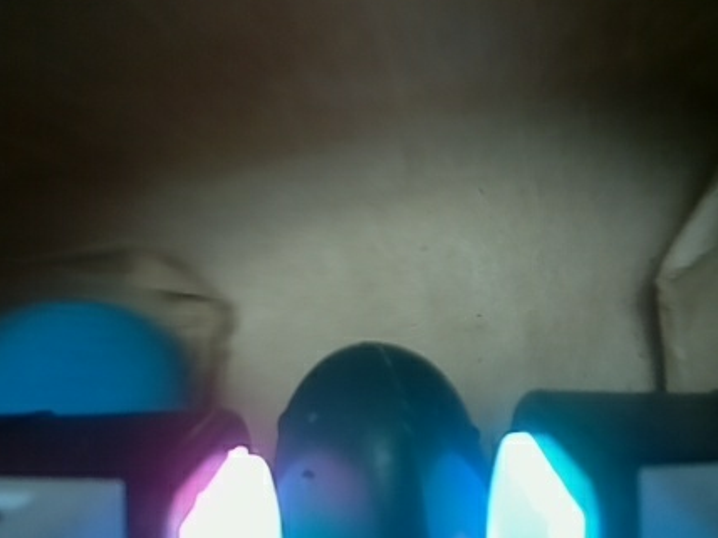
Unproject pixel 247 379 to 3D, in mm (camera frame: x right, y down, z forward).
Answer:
(-22, 22, 111)

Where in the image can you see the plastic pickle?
[376, 470]

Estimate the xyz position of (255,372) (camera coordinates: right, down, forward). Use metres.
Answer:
(-0.021, 0.021, 0.111)

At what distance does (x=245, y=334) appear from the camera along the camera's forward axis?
4.40 inches

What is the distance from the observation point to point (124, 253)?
0.115 meters

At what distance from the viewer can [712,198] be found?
11.9 centimetres

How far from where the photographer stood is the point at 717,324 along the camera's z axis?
0.116m

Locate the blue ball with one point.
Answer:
(62,362)

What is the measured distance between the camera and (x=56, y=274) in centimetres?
11.5

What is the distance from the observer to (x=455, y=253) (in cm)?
11.5

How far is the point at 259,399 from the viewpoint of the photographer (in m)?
0.110

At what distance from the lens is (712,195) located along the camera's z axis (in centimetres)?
11.9
